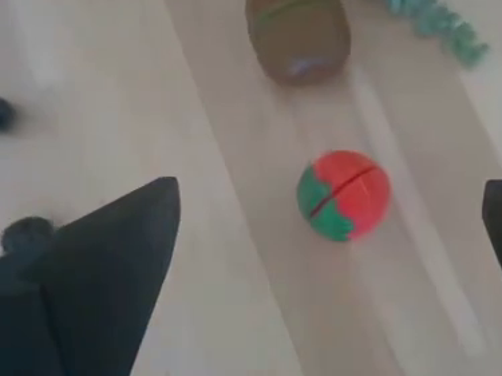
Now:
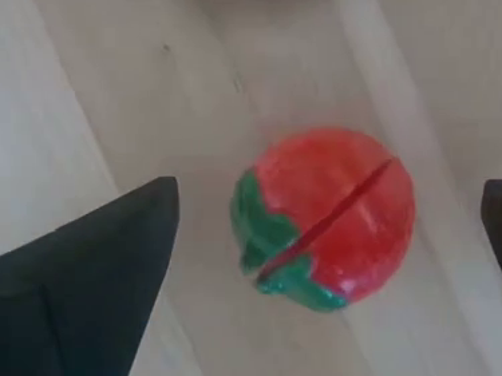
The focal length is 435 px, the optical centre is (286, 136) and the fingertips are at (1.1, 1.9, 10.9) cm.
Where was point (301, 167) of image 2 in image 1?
[331, 163]
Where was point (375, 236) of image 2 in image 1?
[367, 196]
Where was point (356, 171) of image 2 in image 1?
[357, 166]
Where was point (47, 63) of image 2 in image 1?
[200, 118]
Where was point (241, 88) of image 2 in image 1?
[301, 135]
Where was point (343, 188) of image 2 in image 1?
[351, 171]
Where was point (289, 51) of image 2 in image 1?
[327, 117]
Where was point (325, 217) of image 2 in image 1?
[342, 183]
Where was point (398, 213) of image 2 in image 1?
[379, 189]
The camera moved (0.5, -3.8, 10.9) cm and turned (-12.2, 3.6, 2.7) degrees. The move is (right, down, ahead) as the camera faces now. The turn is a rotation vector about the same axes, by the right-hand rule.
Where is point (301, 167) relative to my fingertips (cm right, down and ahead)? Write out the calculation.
Same point in image 1: (331, 163)
Lens distortion: small
Corrected for the turn = (331, 163) rotated by (12.2, -3.6, -2.7) degrees = (303, 68)
Disparity in y = 68 - 167 = -99 px
Pixels from centre = 68 - 136 = -68 px
Depth = (focal length · move down - pixels from centre · move ahead) / disparity = (435 · (-3.8) - (-68) · 10.9) / (-99) = (-1653 - (-741.2)) / (-99) = -911.8 / (-99) = 9.2 cm
Right of the camera = (x - centre x) · depth / focal length = (301 - 286) · 9.2 / 435 = 0.3 cm
Down from the camera = (y - centre y) · depth / focal length = (167 - 136) · 9.2 / 435 = 0.7 cm
Offset = (right, down, depth) - fingertips = (0.3, 0.7, 9.2) - (1.1, 1.9, 10.9) = (-0.8, -1.2, -1.7) cm
Would closing now pinch that exact spot? maybe
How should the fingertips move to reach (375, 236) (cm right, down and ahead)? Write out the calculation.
Same point in image 1: (367, 196)
Lens distortion: small
Corrected for the turn = (367, 196) rotated by (12.2, -3.6, -2.7) degrees = (339, 100)
Disparity in y = 100 - 236 = -136 px
Pixels from centre = 100 - 136 = -36 px
Depth = (focal length · move down - pixels from centre · move ahead) / disparity = (435 · (-3.8) - (-36) · 10.9) / (-136) = (-1653 - (-392.4)) / (-136) = -1260.6 / (-136) = 9.3 cm
Right of the camera = (x - centre x) · depth / focal length = (375 - 286) · 9.3 / 435 = 1.9 cm
Down from the camera = (y - centre y) · depth / focal length = (236 - 136) · 9.3 / 435 = 2.1 cm
Offset = (right, down, depth) - fingertips = (1.9, 2.1, 9.3) - (1.1, 1.9, 10.9) = (0.8, 0.2, -1.6) cm
Would closing now pinch that exact spot? yes
